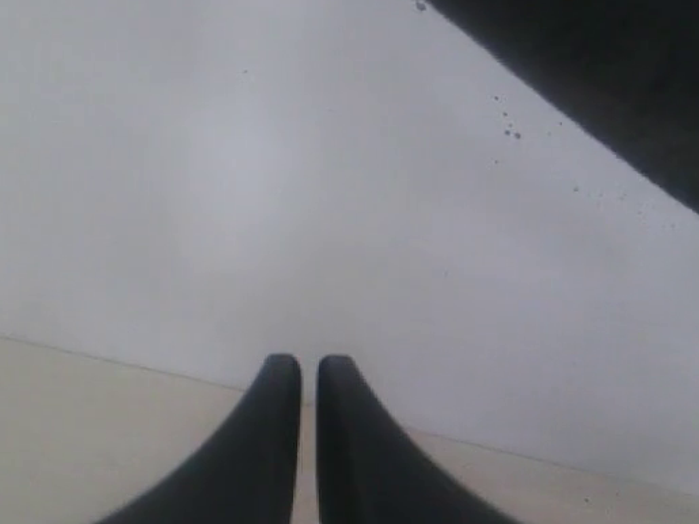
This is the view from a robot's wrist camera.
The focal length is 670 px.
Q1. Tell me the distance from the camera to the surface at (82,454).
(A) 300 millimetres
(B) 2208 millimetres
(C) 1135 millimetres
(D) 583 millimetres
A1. D

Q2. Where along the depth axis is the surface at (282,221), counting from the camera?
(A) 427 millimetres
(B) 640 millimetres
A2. B

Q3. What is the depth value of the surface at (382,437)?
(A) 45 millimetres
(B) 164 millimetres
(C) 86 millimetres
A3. C

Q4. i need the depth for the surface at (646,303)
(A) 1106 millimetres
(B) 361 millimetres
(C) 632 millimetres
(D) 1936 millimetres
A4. C

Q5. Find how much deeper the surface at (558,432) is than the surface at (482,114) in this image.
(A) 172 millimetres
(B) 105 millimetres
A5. B

